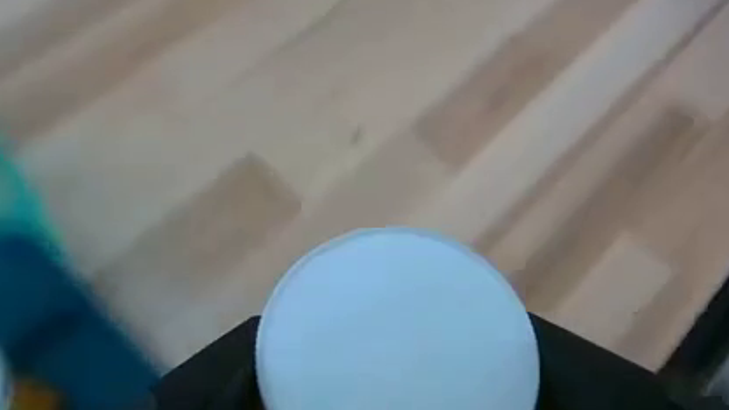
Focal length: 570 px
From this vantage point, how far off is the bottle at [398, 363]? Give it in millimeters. 92 mm
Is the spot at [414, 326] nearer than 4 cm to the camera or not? nope
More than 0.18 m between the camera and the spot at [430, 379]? nope
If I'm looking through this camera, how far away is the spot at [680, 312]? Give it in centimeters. 30 cm
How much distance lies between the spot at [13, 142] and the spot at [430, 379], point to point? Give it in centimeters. 31 cm
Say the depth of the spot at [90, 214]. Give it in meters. 0.29 m
